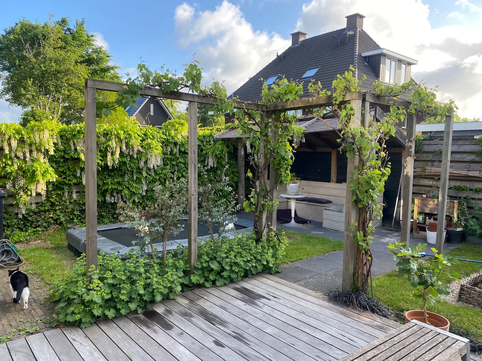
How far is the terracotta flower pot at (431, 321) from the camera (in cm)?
275.0
